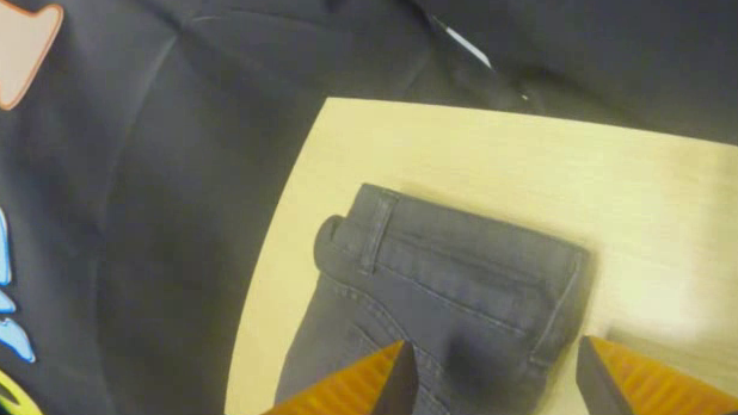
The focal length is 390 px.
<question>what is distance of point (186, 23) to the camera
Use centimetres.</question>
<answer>44.5 cm</answer>
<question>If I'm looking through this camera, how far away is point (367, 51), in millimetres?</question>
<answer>588 mm</answer>
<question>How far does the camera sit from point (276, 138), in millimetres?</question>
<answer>582 mm</answer>
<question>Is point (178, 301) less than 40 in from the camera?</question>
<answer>yep</answer>
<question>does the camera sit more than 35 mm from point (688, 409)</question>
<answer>yep</answer>
